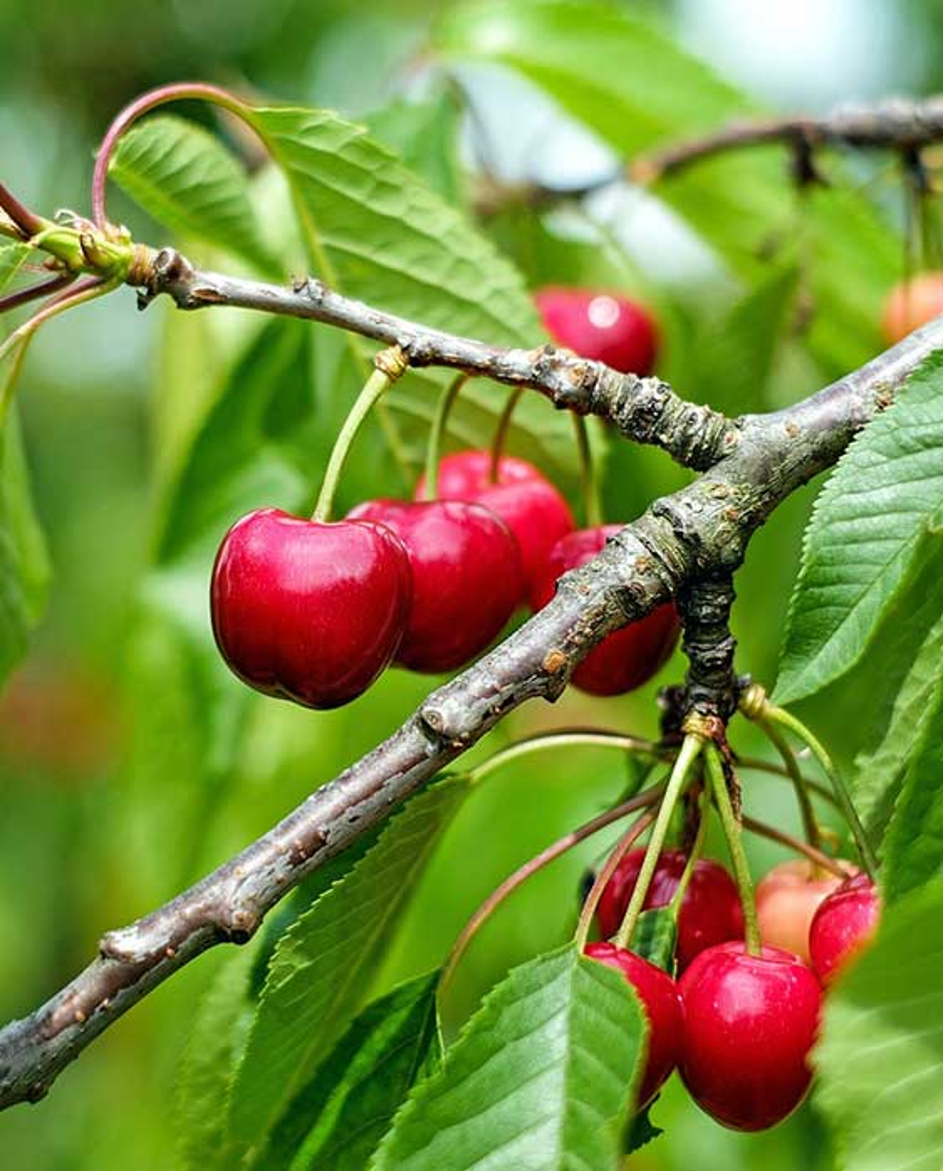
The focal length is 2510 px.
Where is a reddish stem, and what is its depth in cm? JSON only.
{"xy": [143, 109], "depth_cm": 33.9}
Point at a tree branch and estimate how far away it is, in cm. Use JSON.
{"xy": [465, 354], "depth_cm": 32.5}
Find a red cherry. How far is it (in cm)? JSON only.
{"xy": [309, 604], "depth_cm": 31.1}
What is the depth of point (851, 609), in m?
0.291
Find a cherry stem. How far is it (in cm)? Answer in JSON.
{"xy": [539, 866], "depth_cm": 32.6}
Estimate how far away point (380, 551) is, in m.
0.315
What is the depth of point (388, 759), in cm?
29.6
